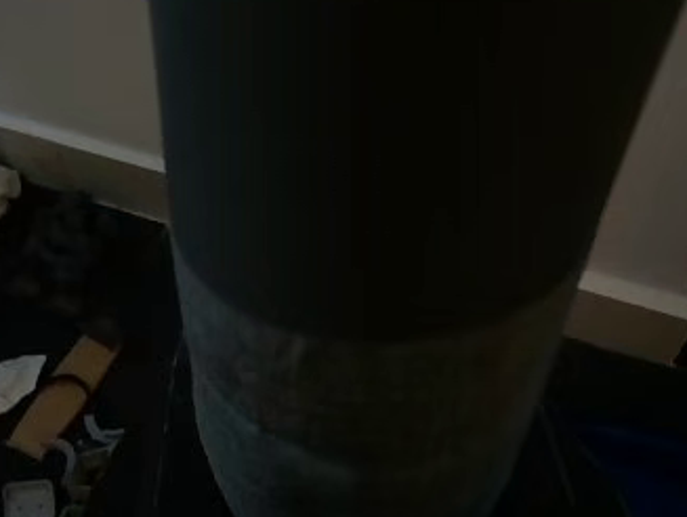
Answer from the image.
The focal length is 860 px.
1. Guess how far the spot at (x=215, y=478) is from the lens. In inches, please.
2.6
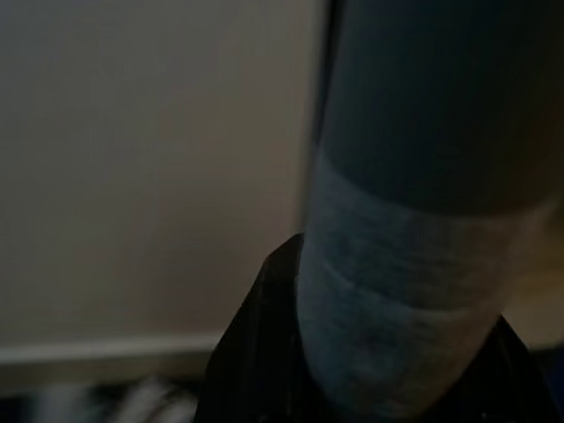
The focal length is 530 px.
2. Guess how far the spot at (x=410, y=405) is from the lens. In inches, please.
2.5
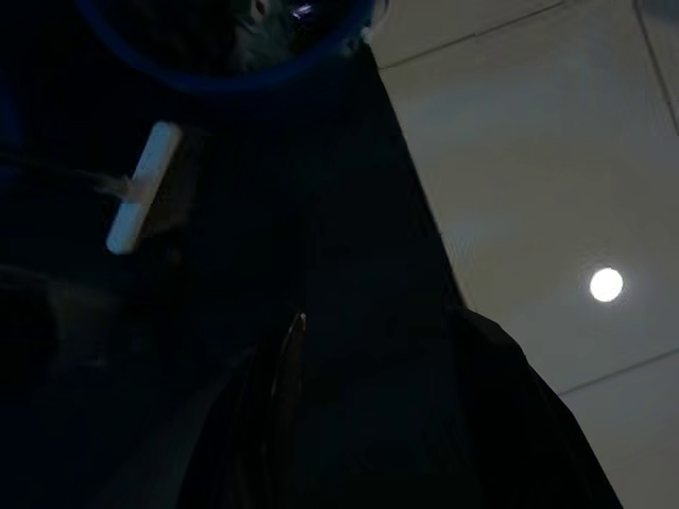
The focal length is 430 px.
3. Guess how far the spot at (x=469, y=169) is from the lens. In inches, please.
25.2
